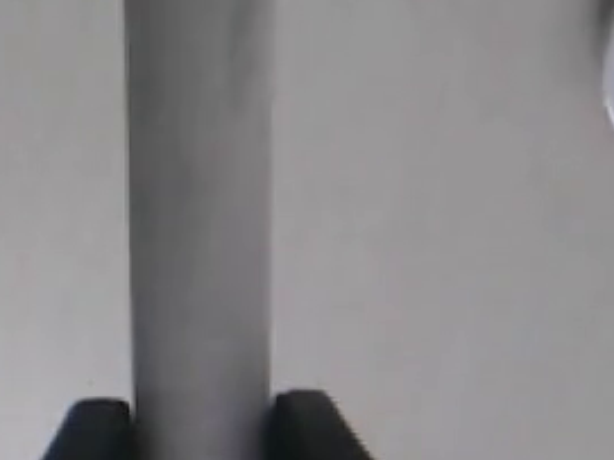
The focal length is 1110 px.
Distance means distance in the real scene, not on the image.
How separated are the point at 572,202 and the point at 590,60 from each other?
0.135ft

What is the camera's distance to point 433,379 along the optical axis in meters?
0.329

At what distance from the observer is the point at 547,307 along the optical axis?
32.6 centimetres

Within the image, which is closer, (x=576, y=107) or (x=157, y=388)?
(x=157, y=388)

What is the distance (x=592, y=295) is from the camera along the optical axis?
329 millimetres

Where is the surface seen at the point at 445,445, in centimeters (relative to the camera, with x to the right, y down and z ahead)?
(4.0, 6.4, 34.3)

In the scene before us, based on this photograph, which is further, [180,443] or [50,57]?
[50,57]

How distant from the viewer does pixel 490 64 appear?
0.921 ft

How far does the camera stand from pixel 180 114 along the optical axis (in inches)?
3.91

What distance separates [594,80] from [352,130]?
0.064m

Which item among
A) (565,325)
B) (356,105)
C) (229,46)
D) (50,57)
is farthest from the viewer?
(565,325)

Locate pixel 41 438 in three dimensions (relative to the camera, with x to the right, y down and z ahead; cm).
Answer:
(-7.2, 5.7, 30.2)

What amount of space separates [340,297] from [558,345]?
71 mm

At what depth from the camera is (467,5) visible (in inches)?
10.65

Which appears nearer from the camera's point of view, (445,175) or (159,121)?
(159,121)

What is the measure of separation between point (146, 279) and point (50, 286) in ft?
0.592

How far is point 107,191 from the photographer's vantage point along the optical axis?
26.9 cm

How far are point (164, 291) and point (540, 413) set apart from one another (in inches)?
10.28

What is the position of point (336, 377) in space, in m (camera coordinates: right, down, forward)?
(0.008, 0.041, 0.318)

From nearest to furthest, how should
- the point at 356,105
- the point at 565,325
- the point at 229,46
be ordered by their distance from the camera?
1. the point at 229,46
2. the point at 356,105
3. the point at 565,325

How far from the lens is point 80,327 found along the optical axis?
287mm

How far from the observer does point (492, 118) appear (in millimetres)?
289

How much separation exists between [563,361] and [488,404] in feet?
0.081
